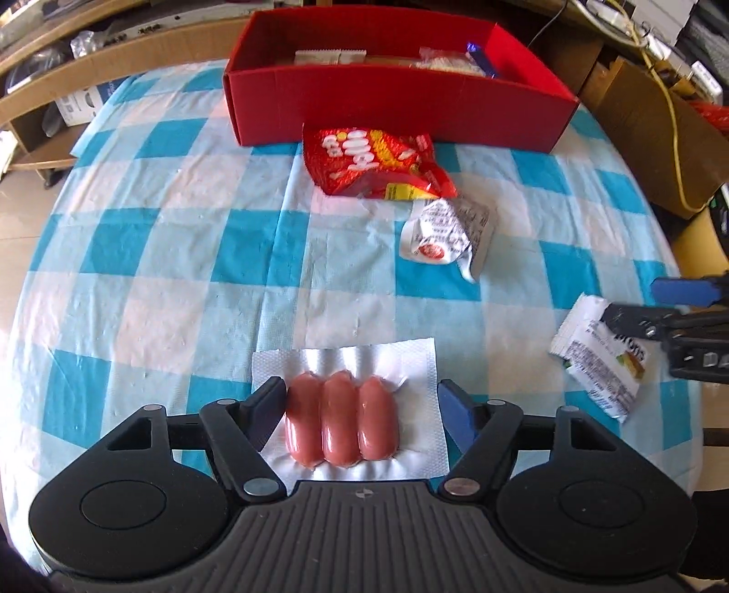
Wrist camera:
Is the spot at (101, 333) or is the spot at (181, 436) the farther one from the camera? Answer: The spot at (101, 333)
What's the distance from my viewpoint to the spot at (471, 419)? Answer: Around 10.4 cm
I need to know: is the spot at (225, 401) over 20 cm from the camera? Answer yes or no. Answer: No
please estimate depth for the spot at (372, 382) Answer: Around 14.7 cm
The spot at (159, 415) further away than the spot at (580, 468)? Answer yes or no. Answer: Yes
